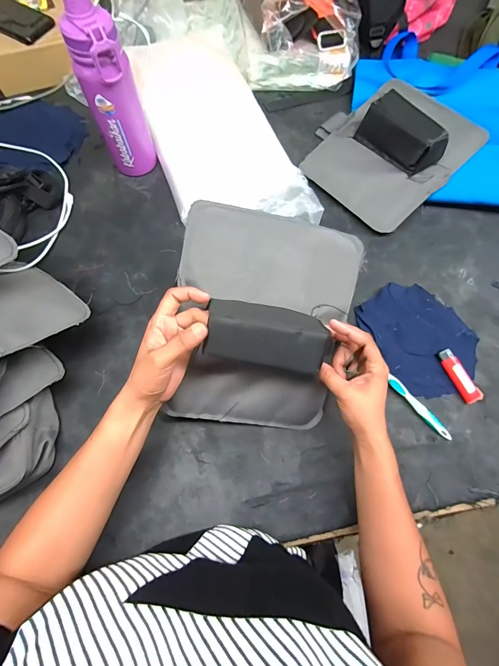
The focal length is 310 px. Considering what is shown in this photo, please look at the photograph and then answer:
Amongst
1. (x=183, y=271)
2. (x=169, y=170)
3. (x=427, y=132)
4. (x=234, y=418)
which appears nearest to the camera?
(x=183, y=271)

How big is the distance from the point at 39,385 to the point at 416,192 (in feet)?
2.122

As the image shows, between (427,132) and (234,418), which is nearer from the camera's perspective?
(234,418)

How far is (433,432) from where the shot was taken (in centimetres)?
43.2

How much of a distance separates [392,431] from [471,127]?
533 millimetres

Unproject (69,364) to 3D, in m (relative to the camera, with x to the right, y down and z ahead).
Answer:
(-0.261, 0.046, 0.453)

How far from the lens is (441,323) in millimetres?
483

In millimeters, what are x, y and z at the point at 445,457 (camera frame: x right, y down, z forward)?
(263, 166, 418)

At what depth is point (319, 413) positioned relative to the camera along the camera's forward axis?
432 mm

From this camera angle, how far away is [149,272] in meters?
0.517

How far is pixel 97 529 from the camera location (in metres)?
0.323

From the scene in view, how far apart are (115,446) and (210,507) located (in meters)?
0.158

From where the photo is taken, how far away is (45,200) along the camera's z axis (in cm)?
55.4

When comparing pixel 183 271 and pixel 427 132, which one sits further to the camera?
pixel 427 132

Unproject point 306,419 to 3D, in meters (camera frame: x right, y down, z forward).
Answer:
(0.079, 0.119, 0.429)

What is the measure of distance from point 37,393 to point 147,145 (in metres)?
0.452

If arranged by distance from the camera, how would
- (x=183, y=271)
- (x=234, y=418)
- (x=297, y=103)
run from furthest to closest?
(x=297, y=103), (x=234, y=418), (x=183, y=271)

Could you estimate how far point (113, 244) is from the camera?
527mm

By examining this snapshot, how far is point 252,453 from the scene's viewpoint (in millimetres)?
420

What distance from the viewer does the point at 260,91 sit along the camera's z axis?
65.9 cm

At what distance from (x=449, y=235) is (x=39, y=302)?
2.160 ft

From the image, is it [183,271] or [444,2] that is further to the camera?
[444,2]

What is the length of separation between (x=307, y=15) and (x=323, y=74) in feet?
0.320
